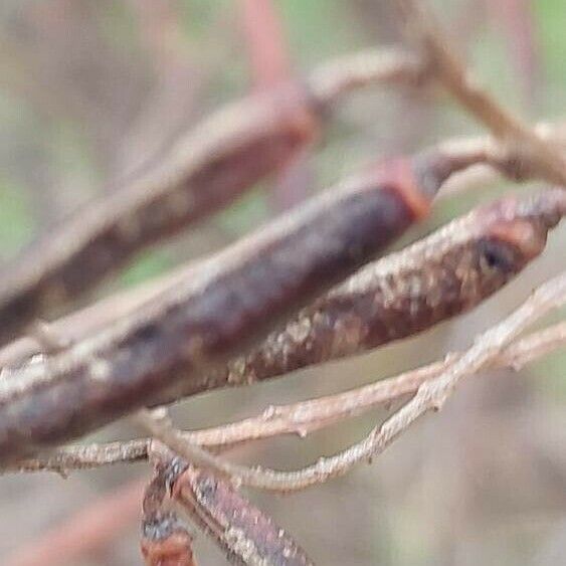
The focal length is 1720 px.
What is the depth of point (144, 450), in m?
0.065
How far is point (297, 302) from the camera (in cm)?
4.6
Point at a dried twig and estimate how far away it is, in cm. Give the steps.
Location: (294, 414)
Opposite edges: (0, 470), (563, 346)
Span in pixels = √((563 − 0)² + (470 − 346)²) = 576 px
True span ≈ 2.3 cm
Depth = focal length × true span / span in pixels = 1720 × 2.3 / 576 = 6.9 cm
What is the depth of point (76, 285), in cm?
4.5
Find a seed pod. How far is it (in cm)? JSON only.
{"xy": [163, 527], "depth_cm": 6.4}
